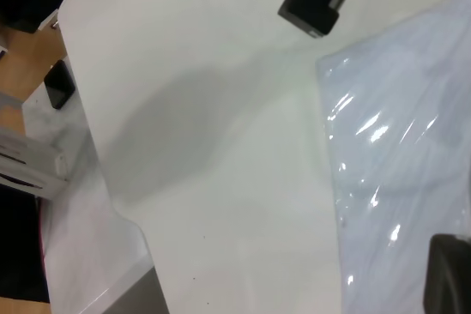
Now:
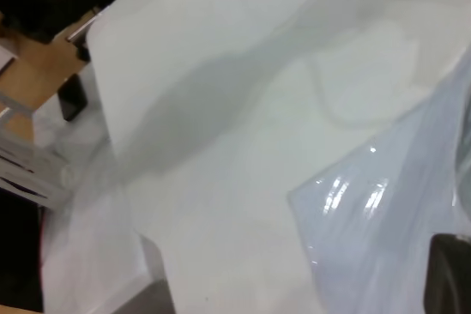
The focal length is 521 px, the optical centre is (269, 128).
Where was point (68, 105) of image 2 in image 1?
[55, 93]
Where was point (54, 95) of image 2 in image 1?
[41, 84]
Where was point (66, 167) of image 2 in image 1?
[59, 156]
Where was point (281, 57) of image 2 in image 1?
[257, 17]
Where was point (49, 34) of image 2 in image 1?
[33, 23]
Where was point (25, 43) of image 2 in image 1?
[13, 35]
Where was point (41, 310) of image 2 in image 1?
[48, 301]
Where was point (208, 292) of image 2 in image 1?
[198, 272]
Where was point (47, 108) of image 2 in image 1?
[36, 98]
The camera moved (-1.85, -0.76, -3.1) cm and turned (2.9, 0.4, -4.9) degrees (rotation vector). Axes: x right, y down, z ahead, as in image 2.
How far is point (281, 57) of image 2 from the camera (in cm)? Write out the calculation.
In image 1: (257, 17)
Lens distortion: small
With the camera's turn undone = (257, 17) rotated by (-2.9, -0.4, 4.9) degrees = (262, 43)
Shift in x = 262 − 281 = -19 px
Pixels from centre = 262 − 269 = -7 px
Depth = (focal length × move right − pixels from centre × move ahead) ÷ shift = (521 × (-1.85) − (-7) × (-3.1)) ÷ (-19) = (-963.85 − 21.7) ÷ (-19) = -985.55 ÷ (-19) = 51.9 cm
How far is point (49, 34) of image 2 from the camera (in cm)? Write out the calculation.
In image 1: (33, 23)
Lens distortion: small
With the camera's turn undone = (33, 23) rotated by (-2.9, -0.4, 4.9) degrees = (40, 30)
Shift in x = 40 − 49 = -9 px, too small to triangulate
Depth by eye ≈ 189.0 cm
